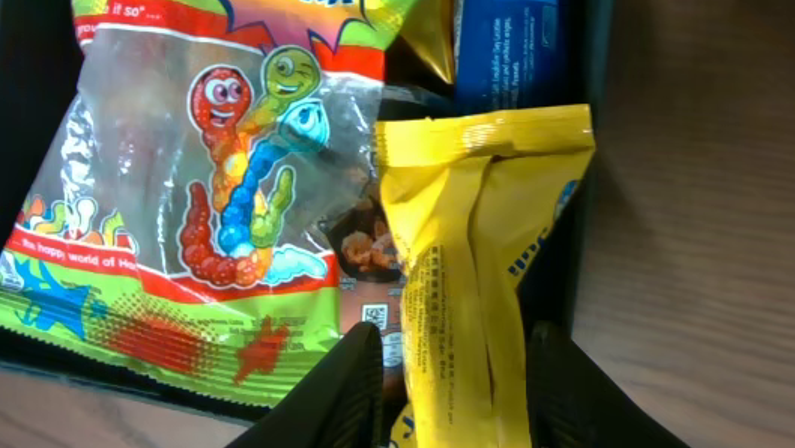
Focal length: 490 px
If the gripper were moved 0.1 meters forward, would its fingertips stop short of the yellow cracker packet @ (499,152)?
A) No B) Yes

A

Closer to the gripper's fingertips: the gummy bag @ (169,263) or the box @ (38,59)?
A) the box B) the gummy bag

B

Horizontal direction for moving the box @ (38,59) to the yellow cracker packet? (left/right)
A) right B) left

A

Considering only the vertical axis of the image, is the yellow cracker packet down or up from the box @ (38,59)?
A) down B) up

A

